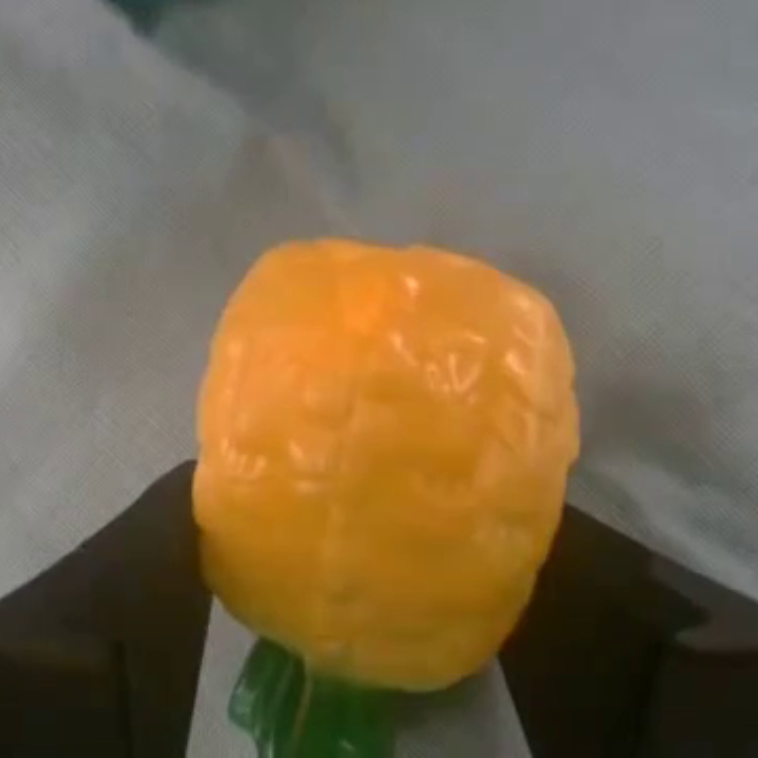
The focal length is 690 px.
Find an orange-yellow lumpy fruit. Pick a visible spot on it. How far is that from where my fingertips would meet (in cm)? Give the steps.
Where the fingertips would meet: pixel (358, 493), depth ≈ 10.9 cm
Orange-yellow lumpy fruit: pixel (388, 455), depth ≈ 6.8 cm
Forward = object depth - fingertip depth = 6.8 - 10.9 = -4.1 cm
Right of the fingertips ≈ -0.1 cm
Down from the fingertips ≈ -1.1 cm
Total distance = sqrt(forward^2 + right^2 + down^2) = sqrt((-4.1)^2 + (-0.1)^2 + (-1.1)^2) = 4.2 cm
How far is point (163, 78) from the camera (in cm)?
11.3
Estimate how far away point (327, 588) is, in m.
0.071
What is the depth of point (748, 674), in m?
0.051
